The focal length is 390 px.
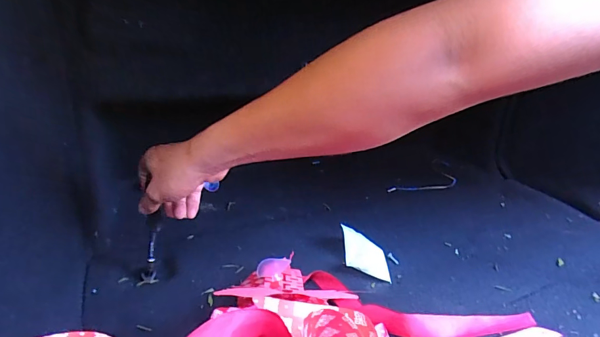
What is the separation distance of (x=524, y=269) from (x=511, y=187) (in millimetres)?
371

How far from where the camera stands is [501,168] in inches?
38.01

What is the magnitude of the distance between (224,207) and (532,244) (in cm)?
54.0

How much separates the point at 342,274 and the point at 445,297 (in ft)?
0.462

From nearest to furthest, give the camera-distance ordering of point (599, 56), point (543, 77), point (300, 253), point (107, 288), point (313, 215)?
point (599, 56)
point (543, 77)
point (107, 288)
point (300, 253)
point (313, 215)

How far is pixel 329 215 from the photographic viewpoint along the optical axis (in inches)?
27.87

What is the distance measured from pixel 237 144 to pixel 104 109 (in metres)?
0.310

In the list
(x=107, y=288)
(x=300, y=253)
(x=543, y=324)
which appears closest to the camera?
(x=543, y=324)

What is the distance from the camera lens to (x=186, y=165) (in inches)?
15.70

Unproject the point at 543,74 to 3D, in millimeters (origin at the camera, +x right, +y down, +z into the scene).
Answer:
(155, -60, 245)

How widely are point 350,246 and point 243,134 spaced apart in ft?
0.981

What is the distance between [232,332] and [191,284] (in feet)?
1.170

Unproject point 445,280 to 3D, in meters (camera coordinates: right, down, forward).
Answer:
(0.203, 0.156, 0.539)

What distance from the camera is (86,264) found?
1.685 ft

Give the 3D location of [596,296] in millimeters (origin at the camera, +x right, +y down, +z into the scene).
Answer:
(353, 152, 459)

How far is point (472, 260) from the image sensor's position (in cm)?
60.8

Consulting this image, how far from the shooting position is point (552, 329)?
1.306ft

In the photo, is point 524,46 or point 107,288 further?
point 107,288

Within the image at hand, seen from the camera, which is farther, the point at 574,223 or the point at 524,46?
the point at 574,223

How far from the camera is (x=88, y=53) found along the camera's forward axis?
515 mm

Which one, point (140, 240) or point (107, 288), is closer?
point (107, 288)

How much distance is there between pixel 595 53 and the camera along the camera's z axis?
8.75 inches

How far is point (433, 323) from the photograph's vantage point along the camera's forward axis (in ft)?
1.328
